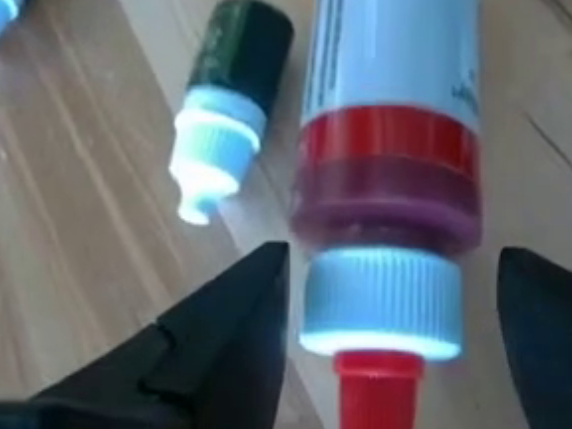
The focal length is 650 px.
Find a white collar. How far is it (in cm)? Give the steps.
Position in the image: (380, 300)
Opposite edges: (304, 298), (461, 306)
Span in the image = √((461 − 304)² + (306 − 298)²) = 157 px
Actual span ≈ 2.3 cm
Distance from the camera = focal length × actual span ÷ span in the image = 650 × 2.3 ÷ 157 = 9.5 cm
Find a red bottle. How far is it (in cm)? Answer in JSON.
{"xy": [394, 62], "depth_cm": 10.4}
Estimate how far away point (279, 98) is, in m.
0.15
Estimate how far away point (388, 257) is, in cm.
9.4
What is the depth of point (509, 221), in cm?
13.7
